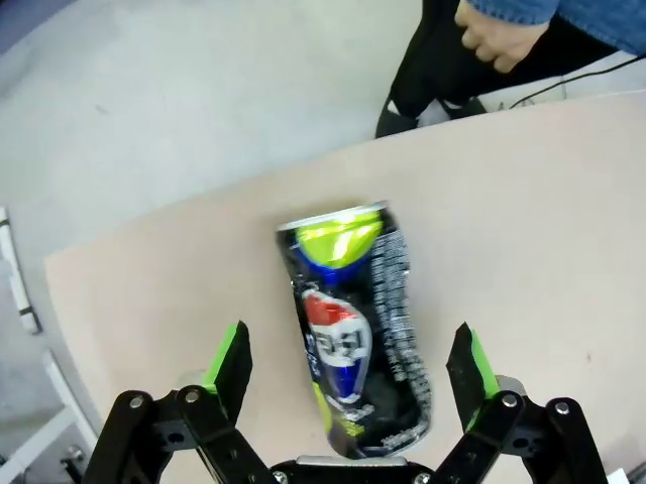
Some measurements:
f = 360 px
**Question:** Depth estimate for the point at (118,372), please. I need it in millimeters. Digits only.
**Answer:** 163

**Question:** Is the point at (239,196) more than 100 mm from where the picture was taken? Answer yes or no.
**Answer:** yes

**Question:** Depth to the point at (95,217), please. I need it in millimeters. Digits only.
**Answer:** 930

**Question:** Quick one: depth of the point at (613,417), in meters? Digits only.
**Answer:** 0.164

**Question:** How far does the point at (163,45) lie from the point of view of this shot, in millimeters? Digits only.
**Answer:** 902

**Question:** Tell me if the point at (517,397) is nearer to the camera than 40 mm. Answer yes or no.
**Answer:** no

